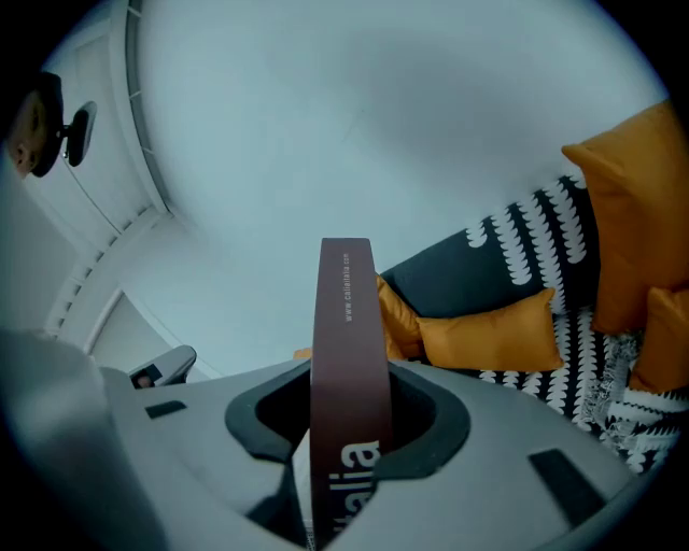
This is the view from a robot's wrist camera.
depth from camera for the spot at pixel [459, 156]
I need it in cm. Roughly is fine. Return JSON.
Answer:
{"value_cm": 27}
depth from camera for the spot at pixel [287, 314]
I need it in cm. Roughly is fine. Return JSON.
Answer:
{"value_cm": 177}
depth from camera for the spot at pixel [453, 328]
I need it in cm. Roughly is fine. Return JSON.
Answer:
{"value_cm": 41}
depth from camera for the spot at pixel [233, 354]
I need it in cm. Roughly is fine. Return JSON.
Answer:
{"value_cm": 140}
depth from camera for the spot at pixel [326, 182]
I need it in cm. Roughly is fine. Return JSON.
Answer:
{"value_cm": 48}
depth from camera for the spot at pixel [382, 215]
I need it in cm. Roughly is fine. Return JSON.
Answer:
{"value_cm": 48}
